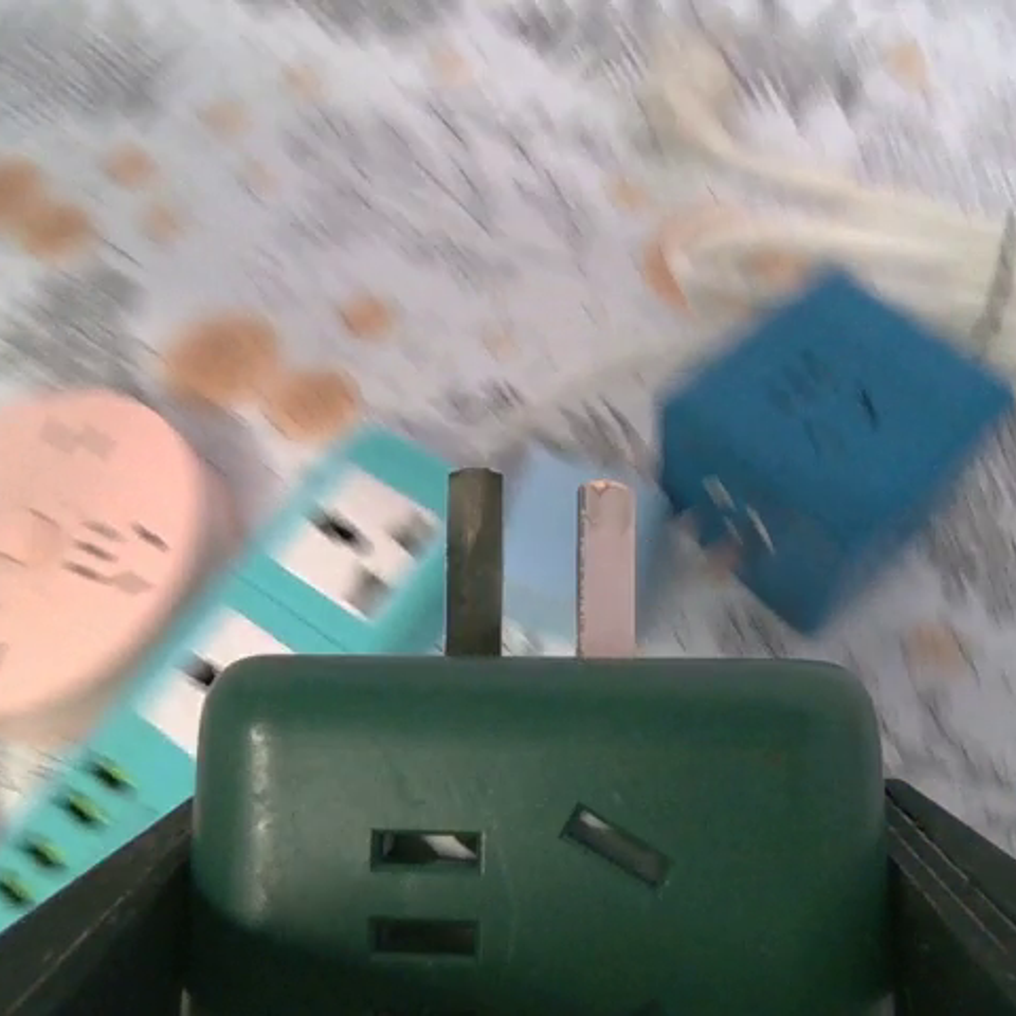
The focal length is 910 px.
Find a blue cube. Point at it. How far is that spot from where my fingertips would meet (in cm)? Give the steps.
Where the fingertips would meet: pixel (549, 839), depth ≈ 9.5 cm
Blue cube: pixel (822, 428), depth ≈ 20.4 cm
Ahead = object depth − fingertip depth = 20.4 − 9.5 = 10.9 cm
Right of the fingertips ≈ 6.4 cm
Down from the fingertips ≈ -5.4 cm
Straight-line distance = √(ahead² + right² + down²) = √(10.9² + 6.4² + (-5.4)²) = 13.7 cm
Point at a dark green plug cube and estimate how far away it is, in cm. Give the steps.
Location: (536, 837)
Edge pixels: (195, 836), (883, 836)
Size in the image = 883 − 195 = 688 px
True size ≈ 5.2 cm
Distance = focal length × true size / size in the image = 910 × 5.2 / 688 = 6.9 cm
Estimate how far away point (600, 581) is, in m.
0.092
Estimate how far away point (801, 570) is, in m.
0.215
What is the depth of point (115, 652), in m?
0.232
